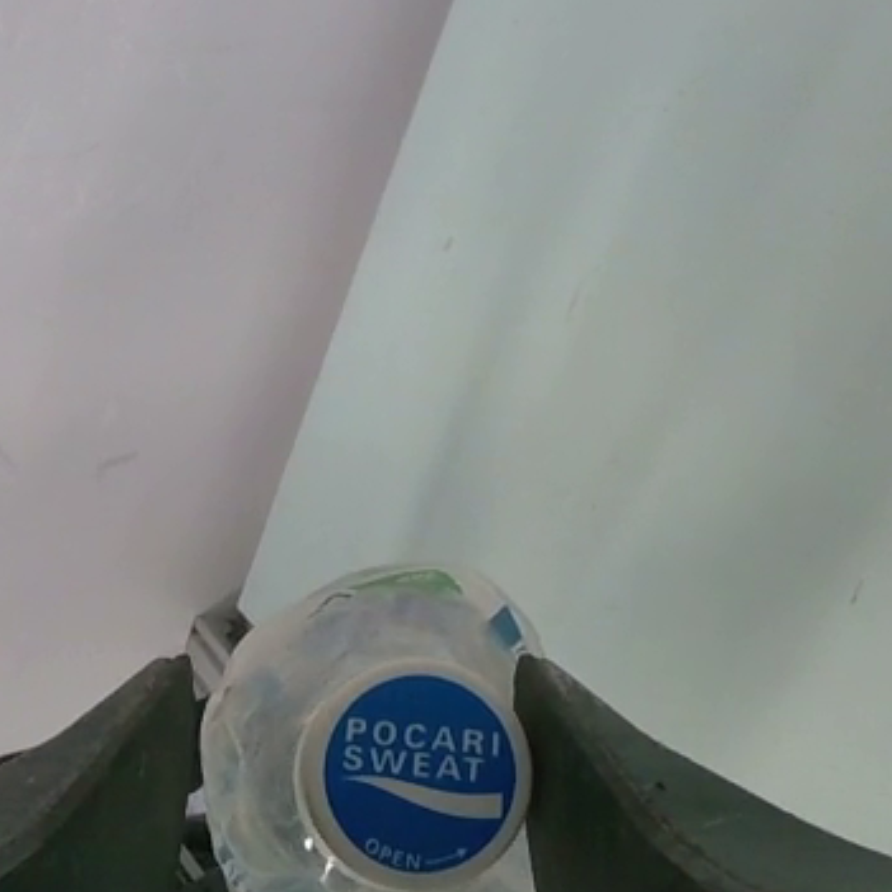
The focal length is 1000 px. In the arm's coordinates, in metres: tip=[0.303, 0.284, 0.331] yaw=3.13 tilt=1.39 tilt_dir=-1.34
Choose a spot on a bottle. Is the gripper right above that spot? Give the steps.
Bottle: pixel (362, 738)
Going straight down, the gripper lands at: (357, 679)
Gap right in the picture ≈ 0.001 m
Gap up in the picture ≈ -0.009 m
Picture right, in the arm's axes = (cos(yaw), sin(yaw)) = (cos(3.13), sin(3.13)) = (-1.000, 0.012)
Picture up, in the arm's axes = (-sin(yaw), cos(yaw)) = (-0.012, -1.000)
Move = gap right × picture right + gap up × picture up = 0.001 × (-1.000, 0.012) + (-0.009) × (-0.012, -1.000) = (-0.001, 0.009) m
Target = tip + move = (0.303, 0.284) + (-0.001, 0.009) = (0.302, 0.293) m
Length of the move = √((-0.001)² + 0.009²) = 0.009 m
Lined up (within 0.02 m)? 0.009 < 0.02, so yes
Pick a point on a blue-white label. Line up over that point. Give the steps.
Blue-white label: pixel (418, 750)
Going straight down, the gripper lands at: (357, 679)
Gap right in the picture ≈ 0.008 m
Gap up in the picture ≈ -0.011 m
Picture right, in the arm's axes = (cos(yaw), sin(yaw)) = (cos(3.13), sin(3.13)) = (-1.000, 0.012)
Picture up, in the arm's axes = (-sin(yaw), cos(yaw)) = (-0.012, -1.000)
Move = gap right × picture right + gap up × picture up = 0.008 × (-1.000, 0.012) + (-0.011) × (-0.012, -1.000) = (-0.008, 0.011) m
Target = tip + move = (0.303, 0.284) + (-0.008, 0.011) = (0.295, 0.295) m
Length of the move = √((-0.008)² + 0.011²) = 0.014 m
Lined up to begin with (within 0.02 m)? 0.014 < 0.02, so yes
